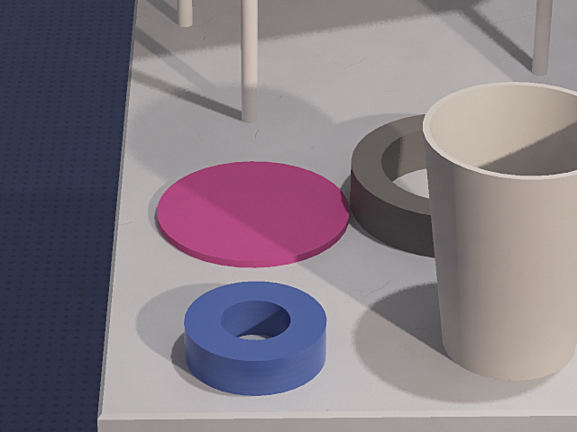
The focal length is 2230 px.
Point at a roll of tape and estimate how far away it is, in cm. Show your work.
Position in the image: (255, 358)
Edge pixels: (185, 338), (325, 338)
Apparent size = 325 − 185 = 140 px
Real size ≈ 6.3 cm
Distance = focal length × real size ÷ apparent size = 2230 × 6.3 ÷ 140 = 100.3 cm
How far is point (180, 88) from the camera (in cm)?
124.0
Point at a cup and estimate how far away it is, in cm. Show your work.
Position in the image: (505, 226)
Edge pixels: (499, 83), (499, 379)
Apparent size = 379 − 83 = 296 px
Real size ≈ 13.3 cm
Distance = focal length × real size ÷ apparent size = 2230 × 13.3 ÷ 296 = 100.2 cm
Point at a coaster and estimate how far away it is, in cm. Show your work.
Position in the image: (252, 214)
Edge pixels: (157, 214), (349, 214)
Apparent size = 349 − 157 = 192 px
Real size ≈ 9.6 cm
Distance = focal length × real size ÷ apparent size = 2230 × 9.6 ÷ 192 = 111.5 cm
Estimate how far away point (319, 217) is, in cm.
111.6
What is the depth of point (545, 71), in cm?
125.4
